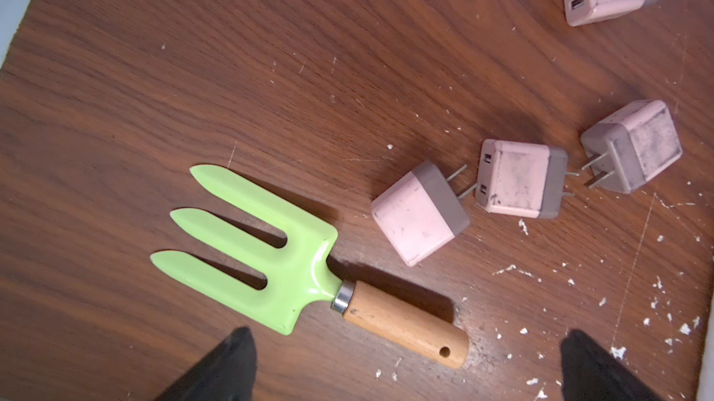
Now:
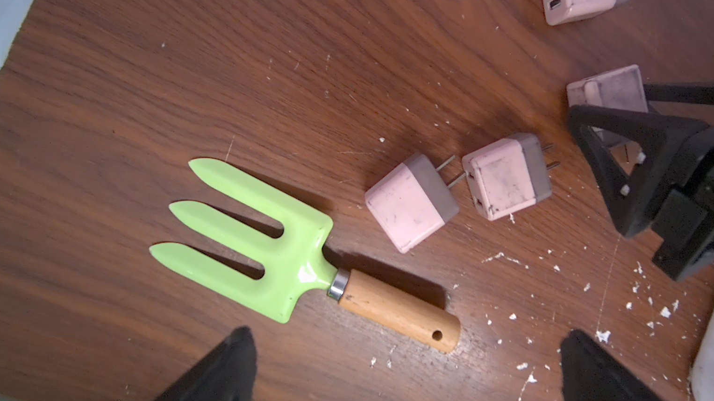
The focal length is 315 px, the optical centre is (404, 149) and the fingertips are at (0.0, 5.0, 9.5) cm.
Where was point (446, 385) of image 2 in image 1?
[453, 399]
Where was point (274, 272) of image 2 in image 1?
[277, 283]
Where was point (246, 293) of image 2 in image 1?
[248, 303]
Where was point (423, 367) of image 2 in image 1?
[429, 380]
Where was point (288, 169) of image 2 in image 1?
[292, 177]
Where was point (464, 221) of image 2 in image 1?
[474, 232]
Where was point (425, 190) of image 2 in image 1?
[435, 202]
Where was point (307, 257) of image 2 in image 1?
[311, 268]
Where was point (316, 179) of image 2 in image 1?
[321, 187]
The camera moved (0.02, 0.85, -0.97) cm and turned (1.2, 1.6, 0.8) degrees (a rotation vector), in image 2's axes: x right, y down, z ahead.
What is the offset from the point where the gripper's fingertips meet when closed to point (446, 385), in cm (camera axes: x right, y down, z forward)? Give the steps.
In image 1: (453, 399)
Lens distortion: small
Without the rotation = (453, 399) rotated by (-1.2, -1.6, -0.8) degrees = (448, 408)
Shift in y = 408 - 385 = 23 px
Pixels from centre = 408 - 149 = 259 px
Depth = (focal length * move down - pixels from centre * move ahead) / shift = (315 * 0.85 - 259 * (-0.97)) / 23 = (267.75 - (-251.23)) / 23 = 518.98 / 23 = 22.6 cm
Right of the camera: about 3.1 cm
Down from the camera: about 15.8 cm
From the fingertips = (right, down, depth) - fingertips = (3.1, 15.8, 22.6) - (0.0, 5.0, 9.5) = (3.1, 10.8, 13.1) cm
If I closed now, would that point be between the fingertips? no
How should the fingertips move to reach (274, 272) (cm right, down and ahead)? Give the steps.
In image 1: (277, 283)
Lens distortion: small
Without the rotation = (277, 283) rotated by (-1.2, -1.6, -0.8) degrees = (267, 294)
Shift in y = 294 - 272 = 22 px
Pixels from centre = 294 - 149 = 145 px
Depth = (focal length * move down - pixels from centre * move ahead) / shift = (315 * 0.85 - 145 * (-0.97)) / 22 = (267.75 - (-140.65)) / 22 = 408.4 / 22 = 18.6 cm
Right of the camera: about -7.7 cm
Down from the camera: about 6.8 cm
From the fingertips = (right, down, depth) - fingertips = (-7.7, 6.8, 18.6) - (0.0, 5.0, 9.5) = (-7.7, 1.8, 9.1) cm
If I closed now, would that point be between the fingertips? no
